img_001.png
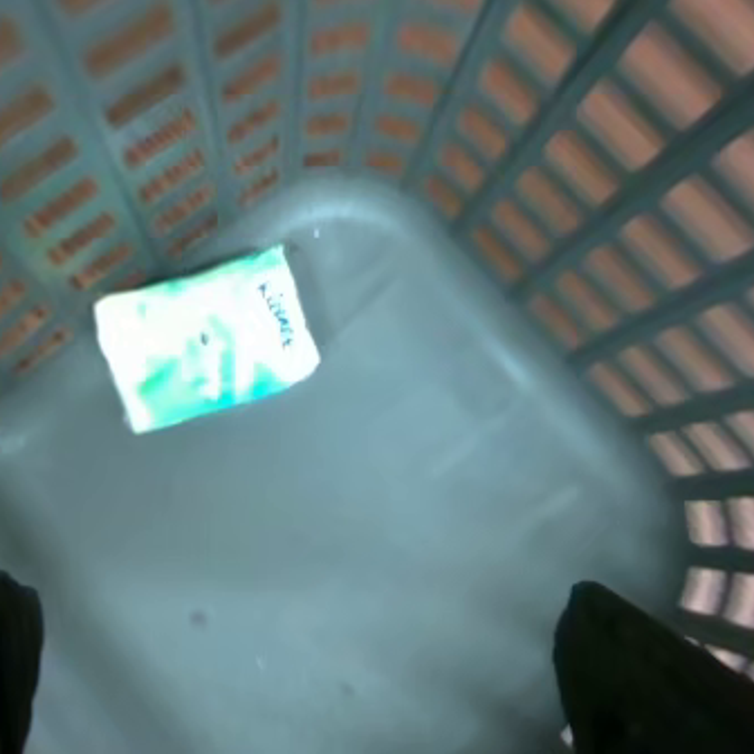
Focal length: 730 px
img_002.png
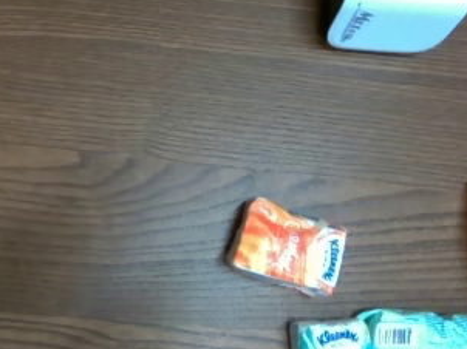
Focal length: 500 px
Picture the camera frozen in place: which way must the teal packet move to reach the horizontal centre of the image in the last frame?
Left
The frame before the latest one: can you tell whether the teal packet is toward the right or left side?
Left
